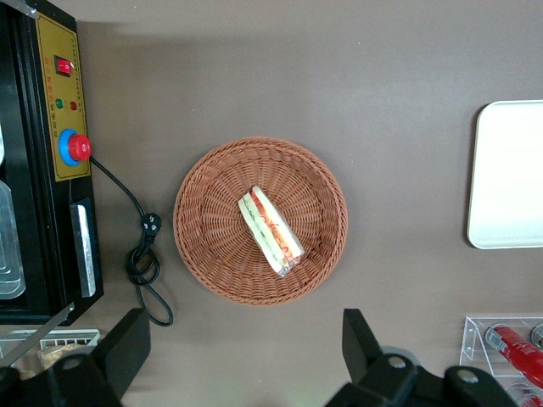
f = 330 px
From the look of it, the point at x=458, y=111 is 22.4 inches from the camera.
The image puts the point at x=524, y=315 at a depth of 25.5 inches.
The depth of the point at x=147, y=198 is 23.6 inches.
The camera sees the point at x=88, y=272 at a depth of 20.9 inches.
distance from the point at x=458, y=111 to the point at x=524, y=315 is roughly 16.8 inches
